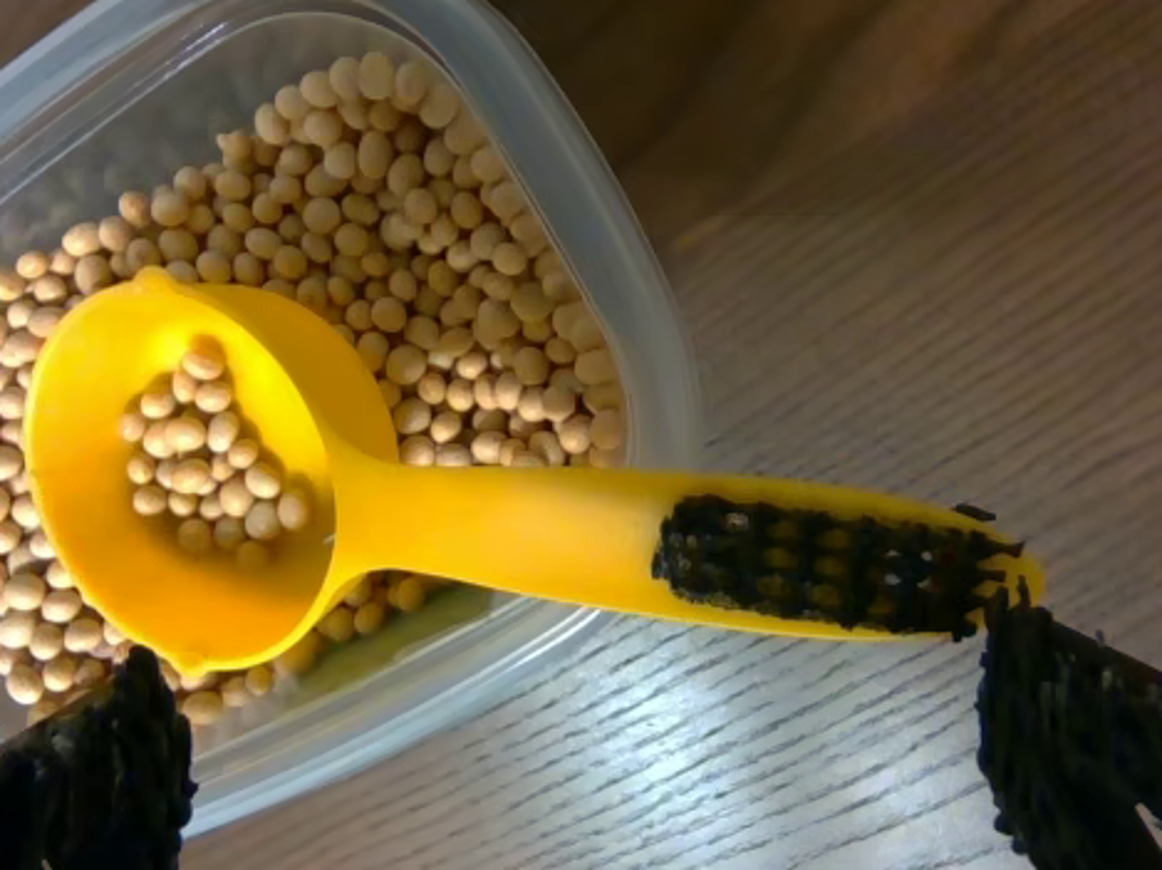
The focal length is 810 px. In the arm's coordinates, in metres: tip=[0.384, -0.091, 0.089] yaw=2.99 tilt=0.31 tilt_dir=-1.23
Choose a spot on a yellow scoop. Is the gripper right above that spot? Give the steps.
Yellow scoop: at (536, 531)
Spot straight below the gripper: (582, 613)
Offset right in the picture ≈ -0.006 m
Offset up in the picture ≈ 0.015 m
Picture right, in the arm's axes = (cos(yaw), sin(yaw)) = (cos(2.99), sin(2.99)) = (-0.989, 0.151)
Picture up, in the arm's axes = (-sin(yaw), cos(yaw)) = (-0.151, -0.989)
Move = offset right × picture right + offset up × picture up = -0.006 × (-0.989, 0.151) + 0.015 × (-0.151, -0.989) = (0.004, -0.016) m
Goal = tip + move = (0.384, -0.091) + (0.004, -0.016) = (0.388, -0.107) m
Distance to move = √(0.004² + (-0.016)²) = 0.016 m
Lined up (within 0.02 m)? 0.016 < 0.02, so yes
